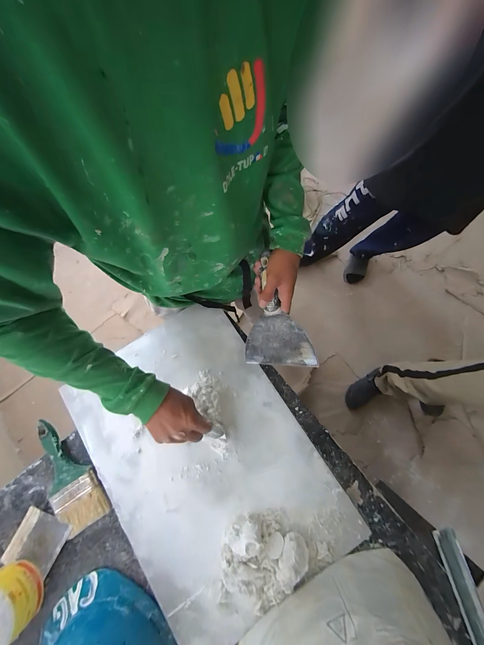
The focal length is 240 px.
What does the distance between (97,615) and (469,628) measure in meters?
0.668

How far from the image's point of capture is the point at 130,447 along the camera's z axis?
0.524 meters

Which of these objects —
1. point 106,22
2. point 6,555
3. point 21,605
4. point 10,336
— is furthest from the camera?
point 6,555

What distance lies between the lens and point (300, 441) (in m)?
0.526

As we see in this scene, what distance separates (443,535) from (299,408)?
0.354m

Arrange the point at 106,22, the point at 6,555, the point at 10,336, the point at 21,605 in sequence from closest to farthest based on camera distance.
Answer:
the point at 106,22
the point at 10,336
the point at 21,605
the point at 6,555

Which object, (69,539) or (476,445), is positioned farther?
(476,445)

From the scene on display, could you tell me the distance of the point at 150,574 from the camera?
47.9 cm

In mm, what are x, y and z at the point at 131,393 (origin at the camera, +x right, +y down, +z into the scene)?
(-168, 107, 372)

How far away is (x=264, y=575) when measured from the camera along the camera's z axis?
461 mm

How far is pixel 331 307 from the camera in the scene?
4.903 ft

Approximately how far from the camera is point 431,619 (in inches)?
14.88

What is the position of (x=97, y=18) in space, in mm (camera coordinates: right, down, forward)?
(-85, -178, 140)

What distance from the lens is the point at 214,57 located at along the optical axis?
18.9 cm

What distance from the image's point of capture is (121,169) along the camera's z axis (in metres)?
0.209

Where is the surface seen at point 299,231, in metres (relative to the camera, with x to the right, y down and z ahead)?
(0.090, -0.144, 0.382)

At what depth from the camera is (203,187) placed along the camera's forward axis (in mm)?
270

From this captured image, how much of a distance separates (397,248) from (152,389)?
1171 millimetres

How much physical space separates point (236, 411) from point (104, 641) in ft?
1.343

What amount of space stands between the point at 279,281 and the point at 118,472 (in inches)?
20.19

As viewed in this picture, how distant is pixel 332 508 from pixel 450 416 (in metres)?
1.138

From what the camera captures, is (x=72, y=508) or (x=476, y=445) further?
(x=476, y=445)
